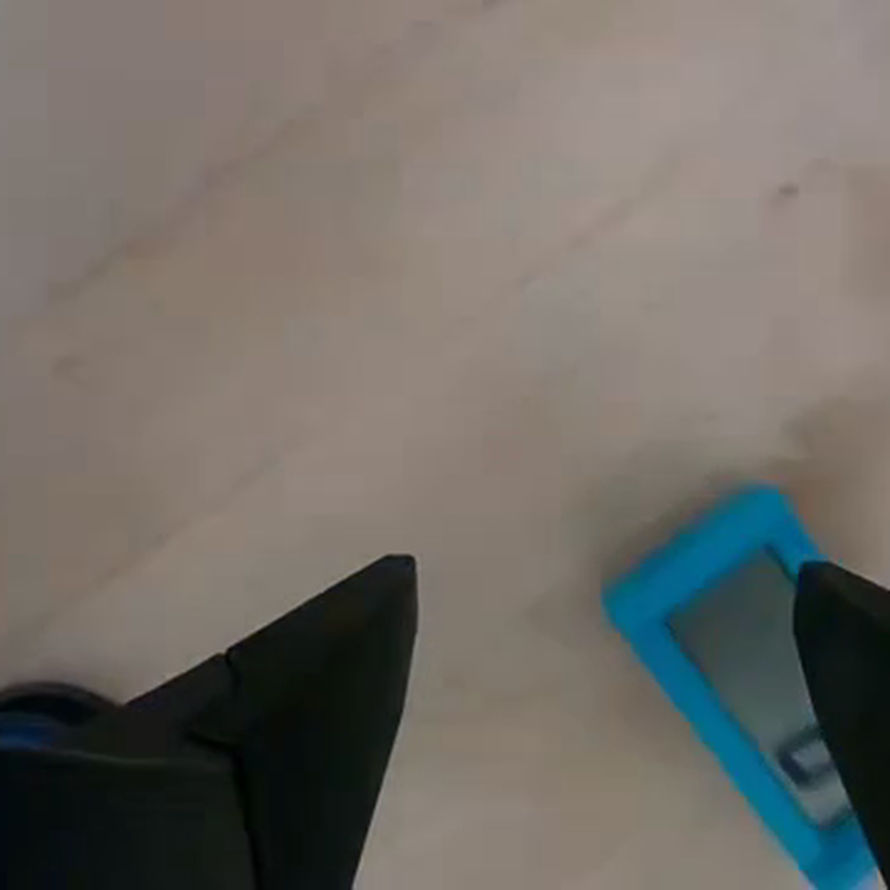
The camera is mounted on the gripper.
Which of the small dark cap at (13, 720) or the teal block at (745, 673) would a right-to-left scan of the image pass over second? Answer in JSON.
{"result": "the small dark cap"}
Suppose the teal block at (745, 673) gets carried past the small dark cap at (13, 720) to its far side. Would it go left or right across the image? Answer in JSON.
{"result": "left"}
